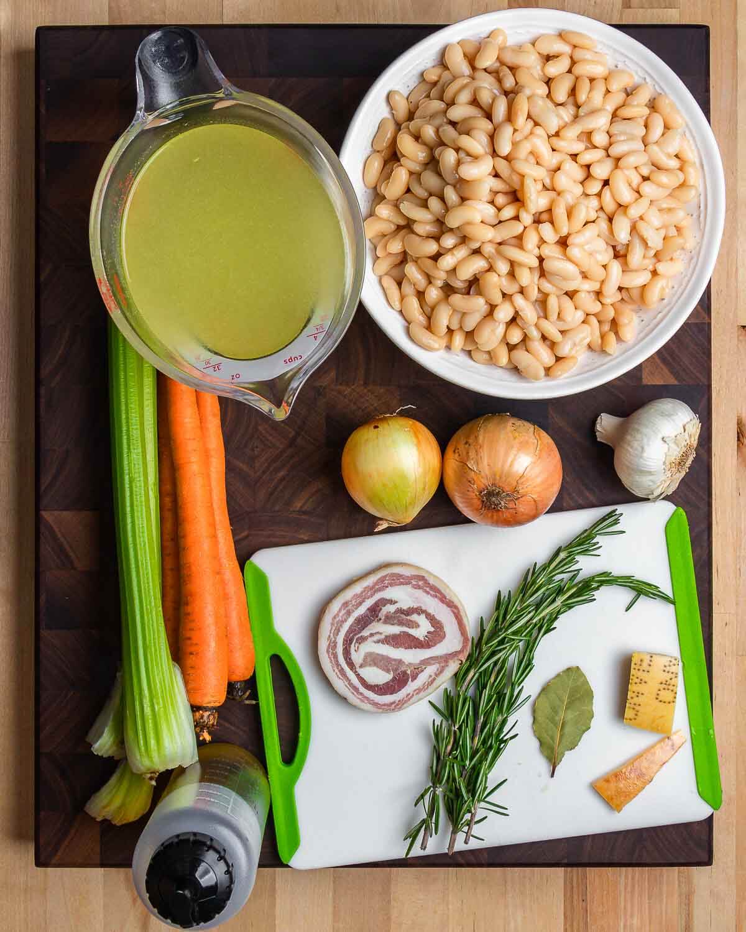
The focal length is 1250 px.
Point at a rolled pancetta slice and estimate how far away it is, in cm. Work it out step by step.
Position in the image: (391, 637)
Edges: (330, 680), (455, 594)
Span in the image = √((455 - 330)² + (680 - 594)²) = 152 px
True span ≈ 9.5 cm
Distance = focal length · true span / span in the image = 1250 · 9.5 / 152 = 78.1 cm
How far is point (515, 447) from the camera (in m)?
0.745
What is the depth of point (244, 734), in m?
0.789
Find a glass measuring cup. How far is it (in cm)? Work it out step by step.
Position in the image: (153, 125)
Edges: (161, 30), (276, 419)
Span in the image = √((276 - 161)² + (419 - 30)²) = 406 px
True span ≈ 22.0 cm
Distance = focal length · true span / span in the image = 1250 · 22.0 / 406 = 67.7 cm
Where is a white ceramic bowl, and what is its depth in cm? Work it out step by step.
Position in the image: (701, 208)
Edges: (477, 18), (615, 376)
Span in the image = √((615 - 477)² + (376 - 18)²) = 384 px
True span ≈ 22.3 cm
Distance = focal length · true span / span in the image = 1250 · 22.3 / 384 = 72.6 cm
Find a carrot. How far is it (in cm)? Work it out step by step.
Position in the image: (197, 563)
Edges: (180, 384), (208, 739)
Span in the image = √((208 - 180)² + (739 - 384)²) = 356 px
True span ≈ 21.4 cm
Distance = focal length · true span / span in the image = 1250 · 21.4 / 356 = 75.1 cm
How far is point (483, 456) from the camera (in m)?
0.748
